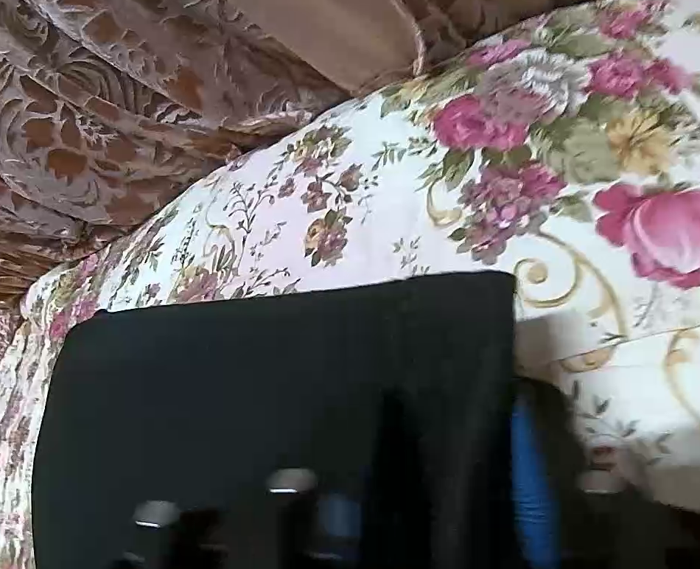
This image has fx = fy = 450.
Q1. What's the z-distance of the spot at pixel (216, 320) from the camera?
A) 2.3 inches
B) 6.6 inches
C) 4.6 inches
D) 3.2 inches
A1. B

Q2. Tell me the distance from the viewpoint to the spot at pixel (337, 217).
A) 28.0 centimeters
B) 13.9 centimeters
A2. A

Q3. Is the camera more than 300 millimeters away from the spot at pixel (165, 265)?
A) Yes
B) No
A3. A

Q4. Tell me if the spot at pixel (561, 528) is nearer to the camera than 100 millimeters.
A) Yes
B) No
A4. A

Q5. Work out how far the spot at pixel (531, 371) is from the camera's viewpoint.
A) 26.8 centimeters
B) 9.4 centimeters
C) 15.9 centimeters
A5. C

